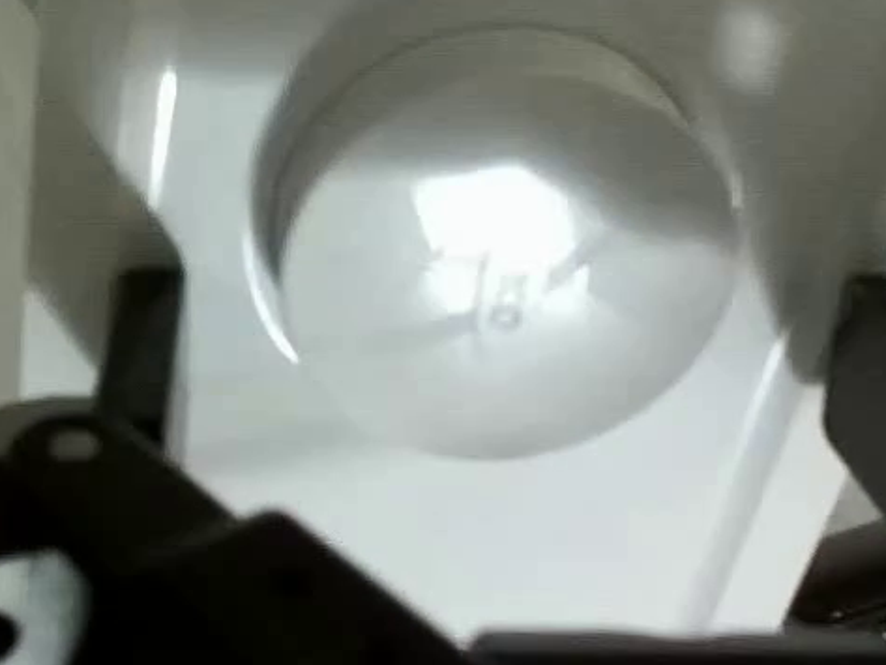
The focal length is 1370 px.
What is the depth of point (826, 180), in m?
0.17
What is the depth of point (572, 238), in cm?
15.3
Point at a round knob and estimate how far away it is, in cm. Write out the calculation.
Position in the image: (504, 205)
Opposite edges: (278, 284), (731, 201)
Apparent size = sqrt((731 - 278)^2 + (284 - 201)^2) = 461 px
Physical size ≈ 5.1 cm
Depth = focal length * physical size / apparent size = 1370 * 5.1 / 461 = 15.2 cm
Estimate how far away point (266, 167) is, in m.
0.16
